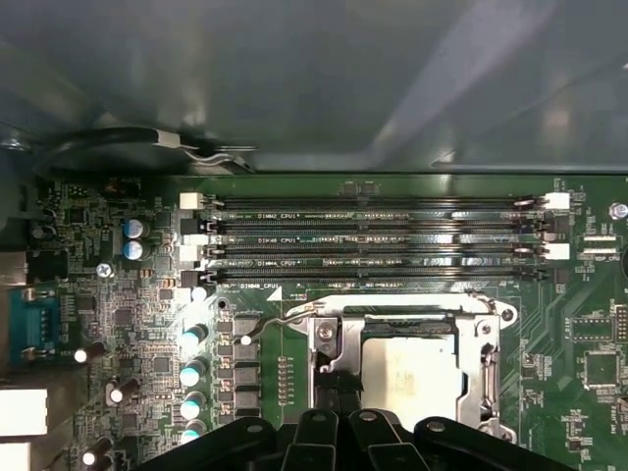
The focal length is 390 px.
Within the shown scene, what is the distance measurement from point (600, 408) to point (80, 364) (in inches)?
9.20

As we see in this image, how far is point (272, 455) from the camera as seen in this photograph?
0.101 m

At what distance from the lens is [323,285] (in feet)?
0.563

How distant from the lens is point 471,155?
0.148 meters

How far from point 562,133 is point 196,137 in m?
0.115

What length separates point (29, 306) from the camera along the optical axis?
0.529ft

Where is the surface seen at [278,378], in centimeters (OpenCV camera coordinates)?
(-1.5, 6.1, 17.2)

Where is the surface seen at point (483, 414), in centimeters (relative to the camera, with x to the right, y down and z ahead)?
(7.6, 7.7, 17.2)

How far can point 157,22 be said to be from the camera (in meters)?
0.065

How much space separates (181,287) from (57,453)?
3.25 inches

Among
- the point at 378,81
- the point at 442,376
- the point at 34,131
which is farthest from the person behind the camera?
the point at 442,376

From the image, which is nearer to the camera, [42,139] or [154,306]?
[42,139]

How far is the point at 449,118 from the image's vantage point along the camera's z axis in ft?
0.338

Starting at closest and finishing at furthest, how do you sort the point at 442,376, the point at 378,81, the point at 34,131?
the point at 378,81
the point at 34,131
the point at 442,376

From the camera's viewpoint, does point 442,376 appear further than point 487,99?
Yes

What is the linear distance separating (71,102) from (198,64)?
0.129ft

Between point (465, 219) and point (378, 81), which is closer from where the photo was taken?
point (378, 81)

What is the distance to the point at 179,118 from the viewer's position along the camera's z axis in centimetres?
11.2

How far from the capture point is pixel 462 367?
16.7 cm

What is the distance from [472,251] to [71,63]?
0.518 feet

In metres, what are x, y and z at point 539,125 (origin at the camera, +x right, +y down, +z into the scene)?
(0.063, -0.032, 0.106)

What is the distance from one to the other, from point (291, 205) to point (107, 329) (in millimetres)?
97

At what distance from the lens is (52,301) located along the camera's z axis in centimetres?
16.7
